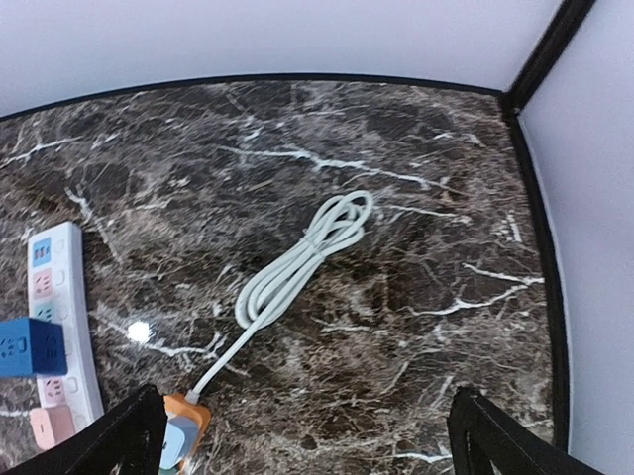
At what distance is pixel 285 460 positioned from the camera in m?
0.29

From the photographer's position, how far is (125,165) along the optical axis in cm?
40.9

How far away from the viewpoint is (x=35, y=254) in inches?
13.19

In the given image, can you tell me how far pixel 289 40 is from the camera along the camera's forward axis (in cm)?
41.9

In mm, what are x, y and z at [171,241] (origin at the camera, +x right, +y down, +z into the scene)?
(-157, 4, 372)

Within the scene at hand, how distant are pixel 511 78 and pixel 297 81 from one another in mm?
353

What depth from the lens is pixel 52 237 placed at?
13.48 inches

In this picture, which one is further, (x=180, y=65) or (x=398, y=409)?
(x=180, y=65)

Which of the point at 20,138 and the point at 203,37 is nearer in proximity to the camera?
the point at 203,37

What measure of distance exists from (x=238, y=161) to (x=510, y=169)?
0.36 metres

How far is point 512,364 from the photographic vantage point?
31.9cm

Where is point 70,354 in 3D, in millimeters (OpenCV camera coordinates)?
(-260, 128, 296)

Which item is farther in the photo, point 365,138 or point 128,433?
point 365,138

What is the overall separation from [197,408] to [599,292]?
488 millimetres

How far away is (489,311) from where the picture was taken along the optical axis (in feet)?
1.12

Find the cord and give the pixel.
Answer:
[298, 261]

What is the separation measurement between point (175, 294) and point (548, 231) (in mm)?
506

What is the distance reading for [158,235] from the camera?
14.77 inches
